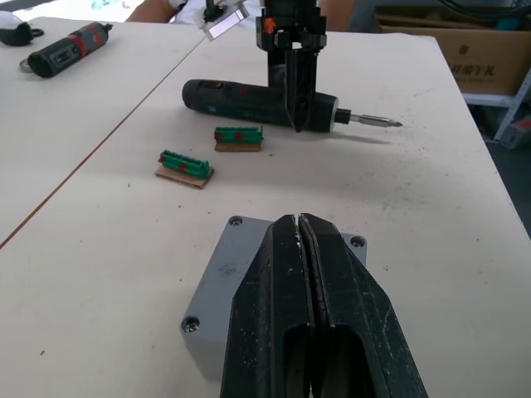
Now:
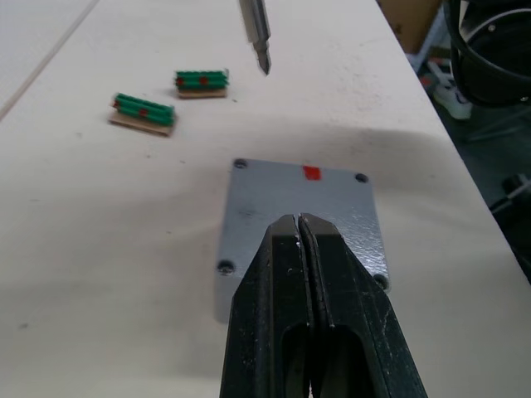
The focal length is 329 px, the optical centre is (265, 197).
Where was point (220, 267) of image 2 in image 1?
[187, 323]
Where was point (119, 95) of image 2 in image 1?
[165, 152]
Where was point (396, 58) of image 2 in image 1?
[454, 107]
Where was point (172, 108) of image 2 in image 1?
[206, 163]
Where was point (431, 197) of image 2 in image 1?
[470, 263]
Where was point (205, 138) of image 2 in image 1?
[234, 191]
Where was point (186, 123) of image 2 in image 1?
[220, 175]
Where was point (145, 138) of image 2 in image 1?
[181, 189]
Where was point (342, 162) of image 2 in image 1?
[369, 218]
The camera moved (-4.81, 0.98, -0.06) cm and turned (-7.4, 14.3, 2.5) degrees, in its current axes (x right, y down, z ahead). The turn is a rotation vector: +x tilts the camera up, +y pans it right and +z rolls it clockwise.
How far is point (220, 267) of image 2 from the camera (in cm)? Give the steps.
Same point in image 1: (187, 323)
Lens distortion: small
Without the rotation = (187, 323) rotated by (7.4, -14.3, -2.5) degrees = (104, 291)
Disparity in x = 104 - 220 = -116 px
Pixels from centre = 104 - 265 = -161 px
Depth = (focal length * move right - pixels from centre * move ahead) / disparity = (329 * (-4.81) - (-161) * (-0.06)) / (-116) = (-1582.49 - 9.66) / (-116) = -1592.15 / (-116) = 13.7 cm
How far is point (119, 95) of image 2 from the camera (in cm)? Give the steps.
Same point in image 1: (165, 152)
Lens distortion: small
Without the rotation = (165, 152) rotated by (7.4, -14.3, -2.5) degrees = (58, 106)
Disparity in x = 58 - 119 = -61 px
Pixels from centre = 58 - 265 = -207 px
Depth = (focal length * move right - pixels from centre * move ahead) / disparity = (329 * (-4.81) - (-207) * (-0.06)) / (-61) = (-1582.49 - 12.42) / (-61) = -1594.91 / (-61) = 26.1 cm
